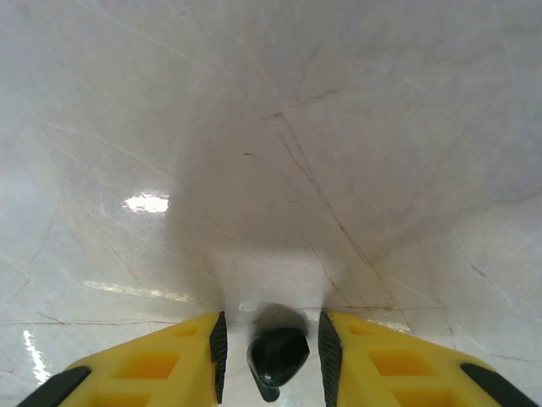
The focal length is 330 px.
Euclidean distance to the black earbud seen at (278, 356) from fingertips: 0.3 inches
